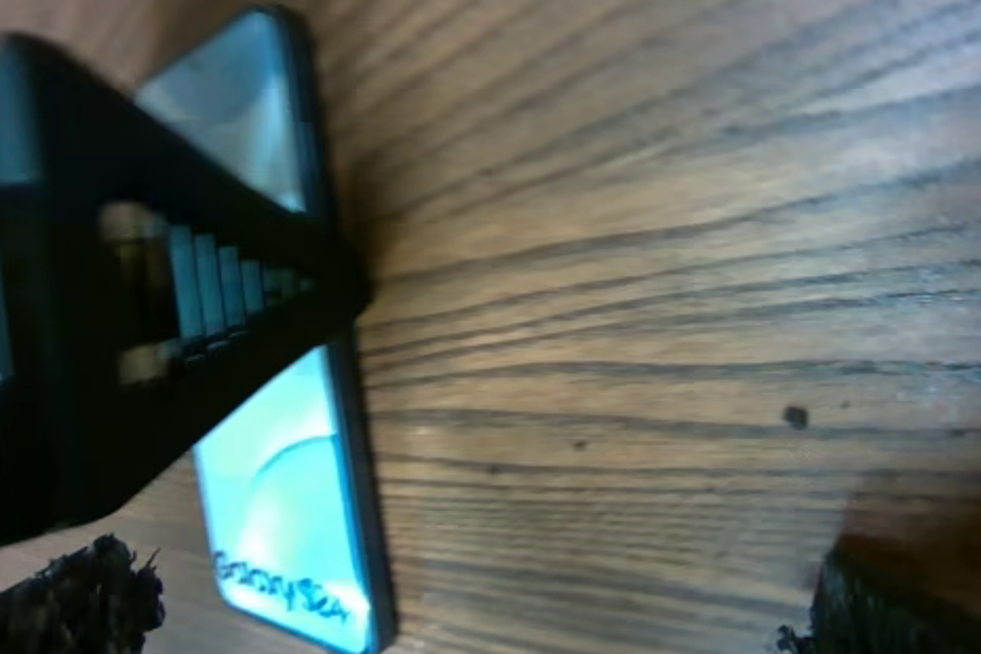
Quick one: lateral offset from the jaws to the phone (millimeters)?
54 to the left
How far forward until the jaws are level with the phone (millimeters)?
78
